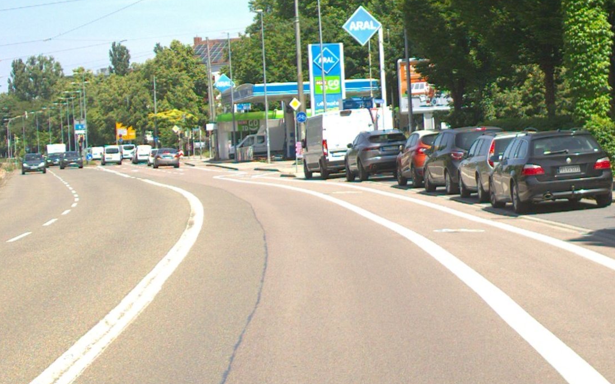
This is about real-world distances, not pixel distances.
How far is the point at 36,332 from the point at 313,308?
243cm

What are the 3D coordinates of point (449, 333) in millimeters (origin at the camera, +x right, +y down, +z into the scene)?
(1075, 1072, 14543)

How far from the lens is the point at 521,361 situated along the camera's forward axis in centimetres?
1293

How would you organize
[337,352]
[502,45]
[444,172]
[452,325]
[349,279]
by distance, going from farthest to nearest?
[502,45], [444,172], [349,279], [452,325], [337,352]

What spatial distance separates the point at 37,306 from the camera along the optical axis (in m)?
18.4

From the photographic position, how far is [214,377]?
12063 millimetres

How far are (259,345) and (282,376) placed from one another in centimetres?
170

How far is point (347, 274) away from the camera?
20151mm

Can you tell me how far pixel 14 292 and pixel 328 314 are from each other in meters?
5.55

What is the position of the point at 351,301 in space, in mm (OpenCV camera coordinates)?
(391, 976, 17150)

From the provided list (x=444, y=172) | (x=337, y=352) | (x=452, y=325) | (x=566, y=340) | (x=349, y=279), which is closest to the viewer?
(x=337, y=352)

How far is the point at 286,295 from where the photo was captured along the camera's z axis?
704 inches

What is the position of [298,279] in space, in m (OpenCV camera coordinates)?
(-0.10, 0.89, 19.74)

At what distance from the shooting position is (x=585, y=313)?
1612 centimetres

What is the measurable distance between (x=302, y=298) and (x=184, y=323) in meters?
2.11

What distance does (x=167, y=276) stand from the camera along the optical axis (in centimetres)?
2072

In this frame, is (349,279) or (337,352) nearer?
(337,352)

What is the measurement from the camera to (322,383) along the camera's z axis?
1181cm

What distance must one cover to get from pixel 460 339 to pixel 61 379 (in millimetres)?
3431

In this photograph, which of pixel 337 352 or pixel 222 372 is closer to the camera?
pixel 222 372

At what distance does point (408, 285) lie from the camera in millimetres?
18883

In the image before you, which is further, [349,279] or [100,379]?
[349,279]

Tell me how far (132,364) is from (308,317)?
3068 mm
